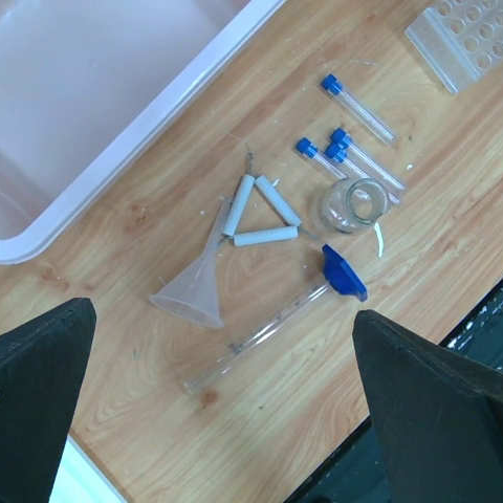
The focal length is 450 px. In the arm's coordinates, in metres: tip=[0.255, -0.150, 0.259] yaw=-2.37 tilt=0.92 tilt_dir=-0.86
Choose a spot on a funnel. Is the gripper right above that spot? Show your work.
Funnel: at (187, 298)
Going straight down, the gripper lands at: (204, 291)
Error right in the picture ≈ -0.013 m
Error up in the picture ≈ -0.005 m
Picture right, in the arm's axes = (cos(yaw), sin(yaw)) = (cos(-2.37), sin(-2.37)) = (-0.717, -0.697)
Picture up, in the arm's axes = (-sin(yaw), cos(yaw)) = (0.697, -0.717)
Move = error right · picture right + error up · picture up = -0.013 · (-0.717, -0.697) + (-0.005) · (0.697, -0.717) = (0.006, 0.013) m
Target = tip + move = (0.255, -0.150) + (0.006, 0.013) = (0.261, -0.137) m
Distance to move = √(0.006² + 0.013²) = 0.014 m
Lined up (within 0.02 m)? 0.014 < 0.02, so yes
